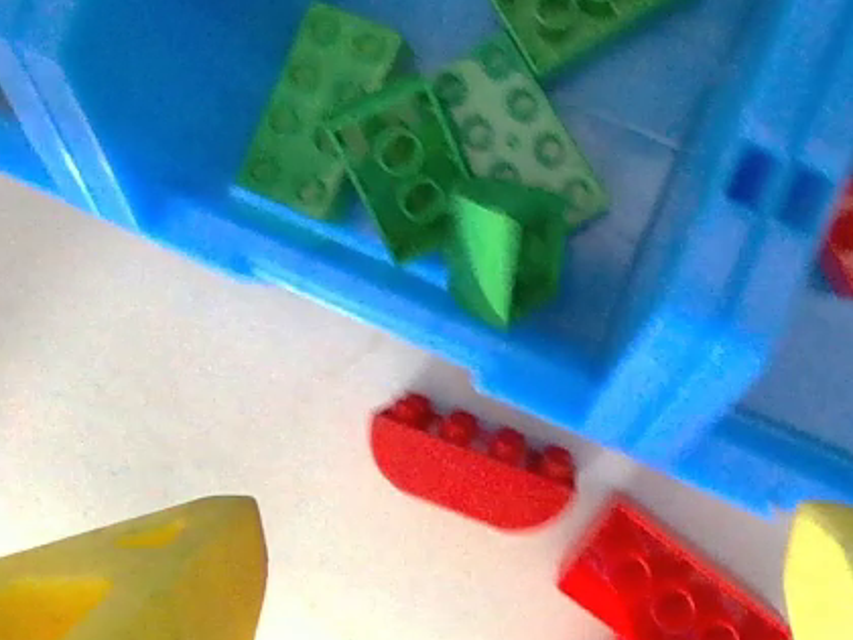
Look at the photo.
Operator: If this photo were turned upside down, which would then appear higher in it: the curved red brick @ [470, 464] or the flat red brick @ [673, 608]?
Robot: The flat red brick
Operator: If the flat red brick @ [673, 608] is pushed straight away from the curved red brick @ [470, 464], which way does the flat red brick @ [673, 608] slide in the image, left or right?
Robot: Right
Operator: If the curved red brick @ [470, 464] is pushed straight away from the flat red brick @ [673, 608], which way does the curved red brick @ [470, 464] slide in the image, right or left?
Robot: Left
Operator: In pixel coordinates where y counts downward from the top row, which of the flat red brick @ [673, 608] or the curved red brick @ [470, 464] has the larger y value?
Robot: The flat red brick
